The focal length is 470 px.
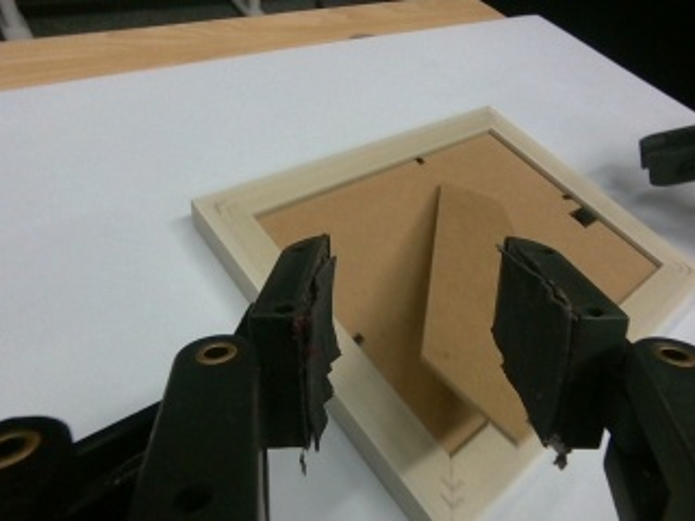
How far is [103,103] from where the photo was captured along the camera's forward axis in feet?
1.058

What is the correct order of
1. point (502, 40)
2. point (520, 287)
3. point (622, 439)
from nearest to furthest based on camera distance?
point (622, 439) → point (520, 287) → point (502, 40)

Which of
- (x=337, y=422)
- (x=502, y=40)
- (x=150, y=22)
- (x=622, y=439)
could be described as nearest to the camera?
(x=622, y=439)

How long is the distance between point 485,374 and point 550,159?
240mm

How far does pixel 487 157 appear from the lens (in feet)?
1.094

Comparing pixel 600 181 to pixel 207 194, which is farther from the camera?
pixel 600 181

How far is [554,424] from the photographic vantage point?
77 millimetres

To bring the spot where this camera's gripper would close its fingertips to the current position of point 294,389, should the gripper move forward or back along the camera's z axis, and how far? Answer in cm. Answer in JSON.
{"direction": "back", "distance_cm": 3.5}

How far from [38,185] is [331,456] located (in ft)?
0.708

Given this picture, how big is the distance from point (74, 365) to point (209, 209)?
0.313ft

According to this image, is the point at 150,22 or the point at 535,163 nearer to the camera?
the point at 535,163

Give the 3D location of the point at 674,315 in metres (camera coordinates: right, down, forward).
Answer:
(0.194, 0.033, 0.267)

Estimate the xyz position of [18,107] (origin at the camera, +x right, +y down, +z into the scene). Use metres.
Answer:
(-0.205, -0.096, 0.305)

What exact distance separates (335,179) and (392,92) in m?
0.155

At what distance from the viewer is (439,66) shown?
1.467ft

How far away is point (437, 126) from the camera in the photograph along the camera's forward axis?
13.39 inches

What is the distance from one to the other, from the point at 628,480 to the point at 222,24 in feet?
1.645

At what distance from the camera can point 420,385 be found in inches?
8.27

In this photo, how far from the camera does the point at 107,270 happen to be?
24.0cm

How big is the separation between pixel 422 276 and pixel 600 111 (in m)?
0.324

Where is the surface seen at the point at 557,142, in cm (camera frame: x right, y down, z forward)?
(18.1, -10.2, 39.6)

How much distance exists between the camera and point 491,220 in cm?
26.7

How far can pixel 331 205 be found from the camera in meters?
0.275

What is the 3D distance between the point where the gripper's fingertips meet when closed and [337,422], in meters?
0.117

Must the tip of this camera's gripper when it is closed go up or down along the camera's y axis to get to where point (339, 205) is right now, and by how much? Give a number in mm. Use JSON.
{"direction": "up", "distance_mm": 40}

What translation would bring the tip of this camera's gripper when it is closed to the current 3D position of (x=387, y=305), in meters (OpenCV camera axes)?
(0.004, 0.015, 0.123)

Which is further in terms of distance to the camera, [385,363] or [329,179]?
[329,179]
